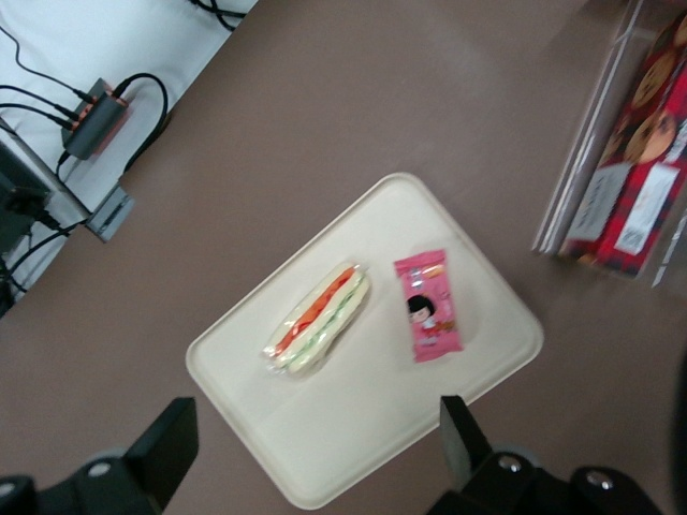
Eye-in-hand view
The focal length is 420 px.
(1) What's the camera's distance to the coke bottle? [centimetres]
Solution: I don't see any coke bottle in this image.
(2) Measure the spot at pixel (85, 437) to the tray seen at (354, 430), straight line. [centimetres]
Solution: That's roughly 39.3cm.
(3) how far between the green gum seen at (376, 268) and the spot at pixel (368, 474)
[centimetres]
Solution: This photo doesn't show any green gum.
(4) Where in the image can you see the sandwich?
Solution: (319, 318)
